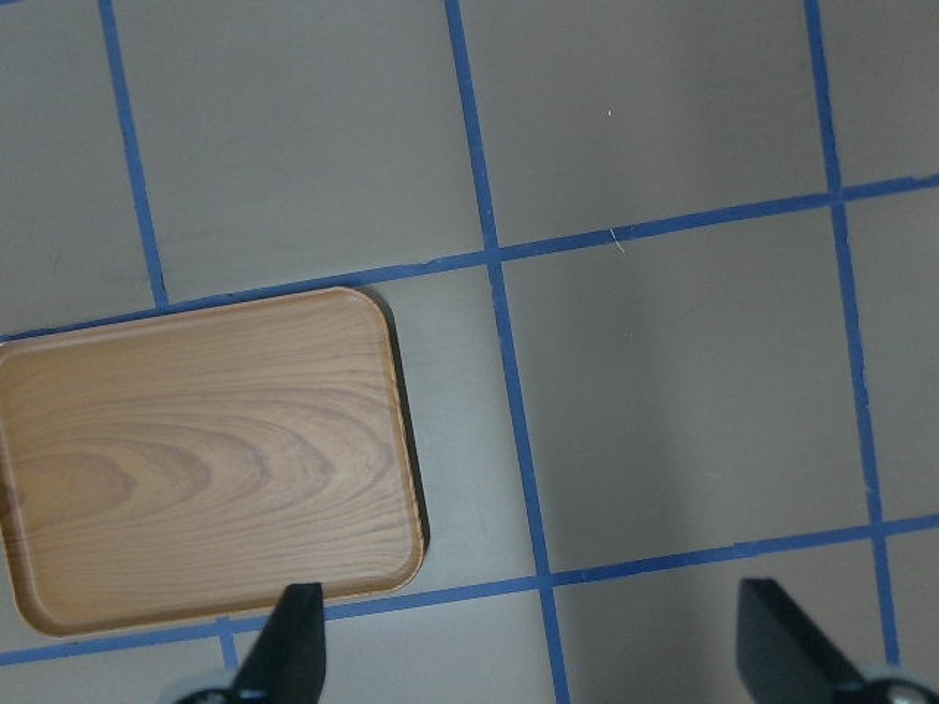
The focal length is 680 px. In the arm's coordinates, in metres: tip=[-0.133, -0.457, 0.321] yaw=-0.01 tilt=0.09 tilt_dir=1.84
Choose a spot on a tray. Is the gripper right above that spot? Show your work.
Tray: at (200, 461)
Going straight down, the gripper lands at: (507, 423)
Gap right in the image ≈ -0.227 m
Gap up in the image ≈ -0.023 m
Image right, in the arm's axes = (cos(yaw), sin(yaw)) = (cos(-0.01), sin(-0.01)) = (1.000, -0.010)
Image up, in the arm's axes = (-sin(yaw), cos(yaw)) = (0.010, 1.000)
Move = gap right × image right + gap up × image up = -0.227 × (1.000, -0.010) + (-0.023) × (0.010, 1.000) = (-0.227, -0.021) m
Goal = tip + move = (-0.133, -0.457) + (-0.227, -0.021) = (-0.360, -0.478) m
Distance to move = √((-0.227)² + (-0.021)²) = 0.228 m
Lined up (within 0.02 m)? 0.228 ≥ 0.02, so no
